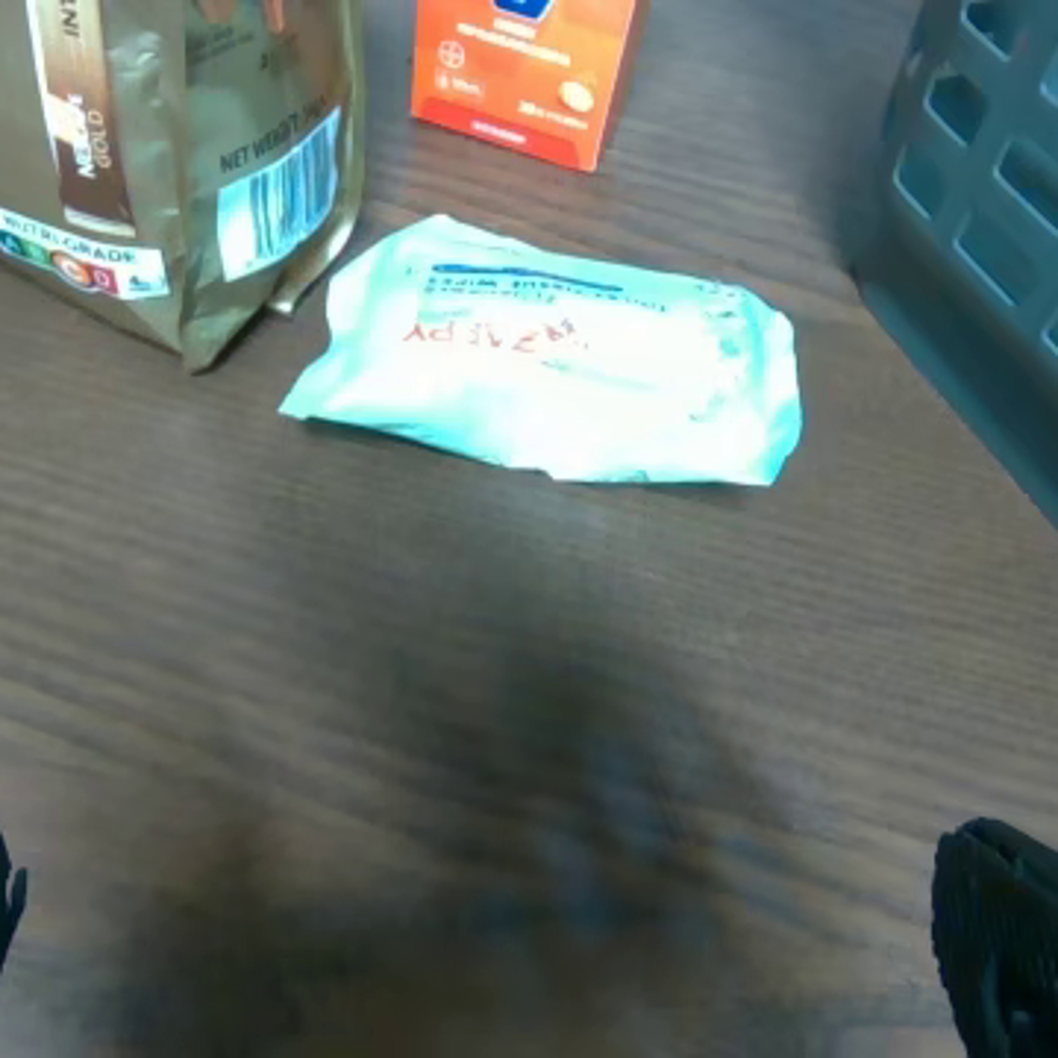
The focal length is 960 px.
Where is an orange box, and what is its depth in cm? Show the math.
Pixel: (518, 60)
Edge pixels: (416, 70), (621, 86)
Apparent span = sqrt((621 - 416)^2 + (86 - 70)^2) = 206 px
Actual span: about 6.8 cm
Depth = focal length * actual span / apparent span = 960 * 6.8 / 206 = 31.7 cm
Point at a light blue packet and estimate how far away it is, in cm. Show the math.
Pixel: (577, 368)
Edge pixels: (331, 308), (800, 418)
Apparent span = sqrt((800 - 331)^2 + (418 - 308)^2) = 482 px
Actual span: about 12.6 cm
Depth = focal length * actual span / apparent span = 960 * 12.6 / 482 = 25.1 cm
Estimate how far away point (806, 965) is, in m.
0.19
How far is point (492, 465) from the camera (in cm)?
25.1
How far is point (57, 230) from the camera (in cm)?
22.7
